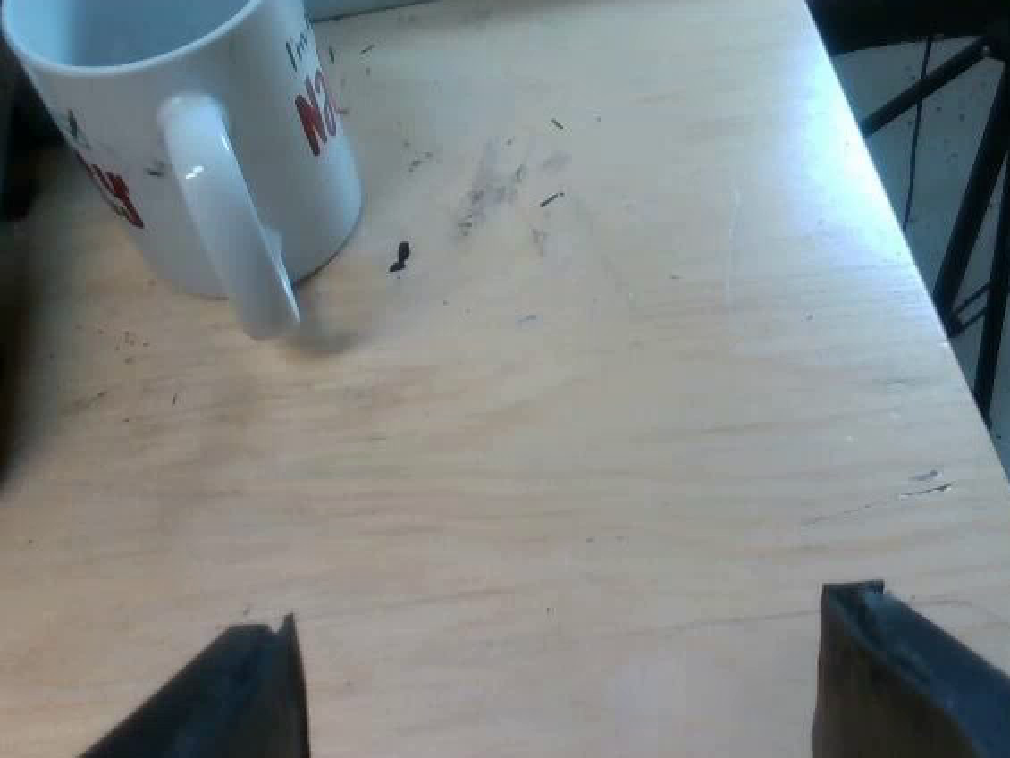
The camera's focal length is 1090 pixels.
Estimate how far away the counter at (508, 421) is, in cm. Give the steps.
Real span ≈ 30.2 cm
Opposite edges: (2, 421), (980, 421)
Span in pixels = 980 − 2 = 978 px
Depth = focal length × real span ÷ span in pixels = 1090 × 30.2 ÷ 978 = 33.7 cm
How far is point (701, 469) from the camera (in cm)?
31.8
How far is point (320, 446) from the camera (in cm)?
33.7
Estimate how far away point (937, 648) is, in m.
0.098
